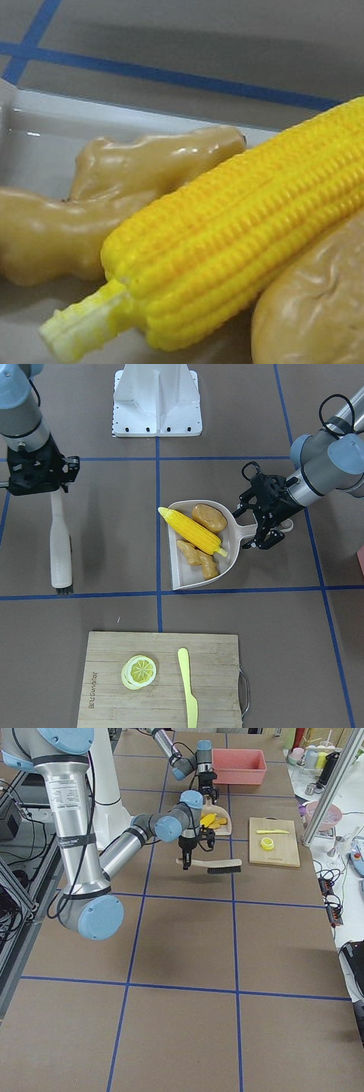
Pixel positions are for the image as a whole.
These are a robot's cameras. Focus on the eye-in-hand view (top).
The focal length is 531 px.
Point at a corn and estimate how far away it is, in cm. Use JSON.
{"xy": [273, 220], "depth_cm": 18.5}
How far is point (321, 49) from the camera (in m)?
0.308
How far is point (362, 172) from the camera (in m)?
0.199
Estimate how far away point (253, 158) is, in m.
0.200
